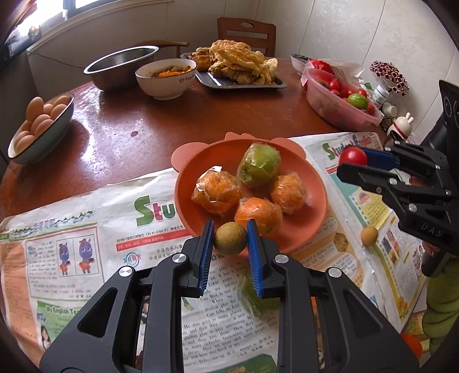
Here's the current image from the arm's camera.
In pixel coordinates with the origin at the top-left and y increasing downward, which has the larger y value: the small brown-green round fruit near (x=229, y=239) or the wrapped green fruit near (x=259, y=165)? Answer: The small brown-green round fruit
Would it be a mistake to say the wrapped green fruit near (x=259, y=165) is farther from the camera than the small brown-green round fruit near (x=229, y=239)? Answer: No
